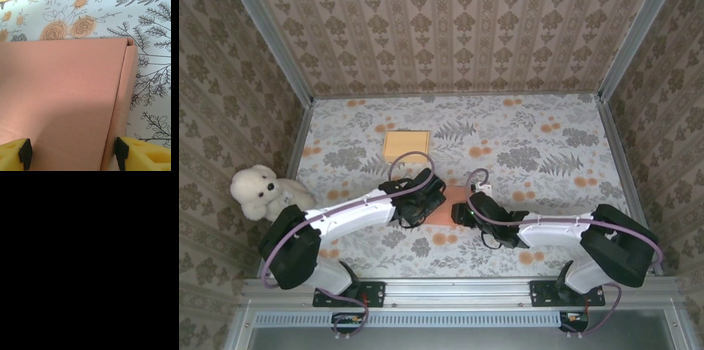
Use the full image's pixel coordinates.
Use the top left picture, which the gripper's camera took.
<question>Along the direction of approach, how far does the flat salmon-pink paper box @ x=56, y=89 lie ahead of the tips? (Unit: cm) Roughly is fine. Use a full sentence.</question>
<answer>The gripper's remaining advance to be level with the flat salmon-pink paper box @ x=56, y=89 is 3 centimetres.</answer>
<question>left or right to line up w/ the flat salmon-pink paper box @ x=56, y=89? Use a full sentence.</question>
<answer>The side of the gripper that the flat salmon-pink paper box @ x=56, y=89 is on is the left.</answer>
